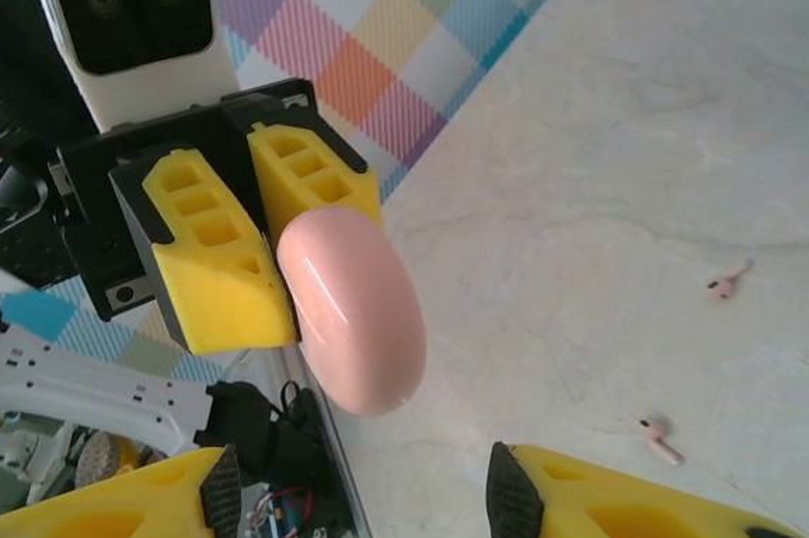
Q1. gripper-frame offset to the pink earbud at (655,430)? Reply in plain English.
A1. Measured from the fingertips in the tool frame, the pink earbud at (655,430) lies 18.6 centimetres right, 17.0 centimetres down and 19.5 centimetres forward.

